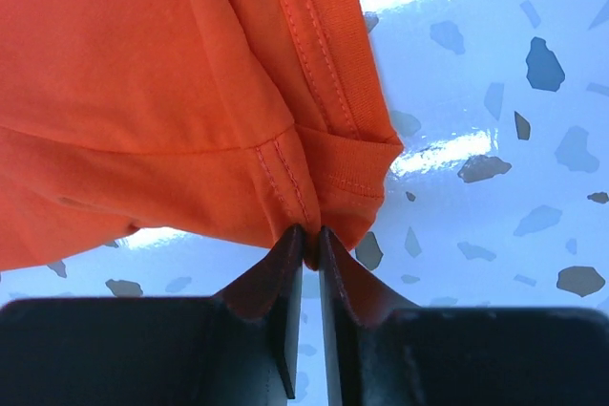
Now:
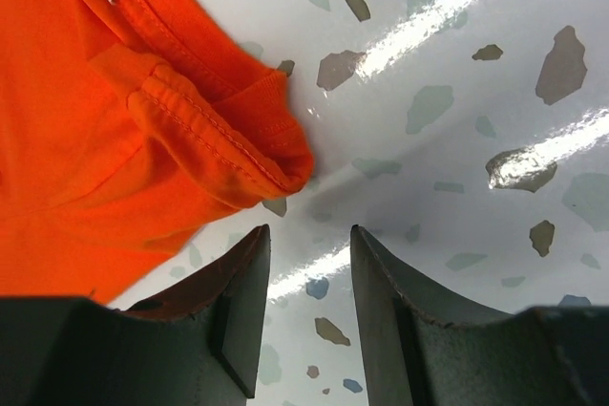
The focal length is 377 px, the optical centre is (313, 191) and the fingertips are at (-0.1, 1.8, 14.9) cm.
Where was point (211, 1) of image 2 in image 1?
[388, 65]
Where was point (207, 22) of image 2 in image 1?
[374, 79]
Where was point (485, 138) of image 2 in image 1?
[568, 253]
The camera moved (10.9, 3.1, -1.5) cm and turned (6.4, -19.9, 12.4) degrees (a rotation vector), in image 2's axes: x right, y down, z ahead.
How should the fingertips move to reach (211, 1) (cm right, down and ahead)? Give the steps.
Match in image 1: (388, 65)
Lens distortion: small
With the camera's turn undone = (388, 65) rotated by (-6.4, 19.9, -12.4) degrees = (505, 68)
Parallax in x = 505 - 211 = 294 px
Pixels from centre = 505 - 313 = 192 px
Depth = (focal length × move right - pixels from centre × move ahead) / parallax = (377 × 10.9 - 192 × (-1.5)) / 294 = (4109.3 - (-288)) / 294 = 4397.3 / 294 = 15.0 cm
Right of the camera = (x - centre x) × depth / focal length = (211 - 313) × 15.0 / 377 = -4.1 cm
Down from the camera = (y - centre y) × depth / focal length = (1 - 191) × 15.0 / 377 = -7.6 cm
From the fingertips = (right, down, depth) - fingertips = (-4.1, -7.6, 15.0) - (-0.1, 1.8, 14.9) = (-4.0, -9.4, 0.1) cm
Between the fingers? no
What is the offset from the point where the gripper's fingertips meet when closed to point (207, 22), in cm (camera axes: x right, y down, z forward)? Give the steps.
Match in image 1: (374, 79)
Lens distortion: small
With the camera's turn undone = (374, 79) rotated by (-6.4, 19.9, -12.4) degrees = (493, 87)
Parallax in x = 493 - 207 = 286 px
Pixels from centre = 493 - 313 = 180 px
Depth = (focal length × move right - pixels from centre × move ahead) / parallax = (377 × 10.9 - 180 × (-1.5)) / 286 = (4109.3 - (-270)) / 286 = 4379.3 / 286 = 15.3 cm
Right of the camera = (x - centre x) × depth / focal length = (207 - 313) × 15.3 / 377 = -4.3 cm
Down from the camera = (y - centre y) × depth / focal length = (22 - 191) × 15.3 / 377 = -6.9 cm
From the fingertips = (right, down, depth) - fingertips = (-4.3, -6.9, 15.3) - (-0.1, 1.8, 14.9) = (-4.2, -8.7, 0.4) cm
Between the fingers? no
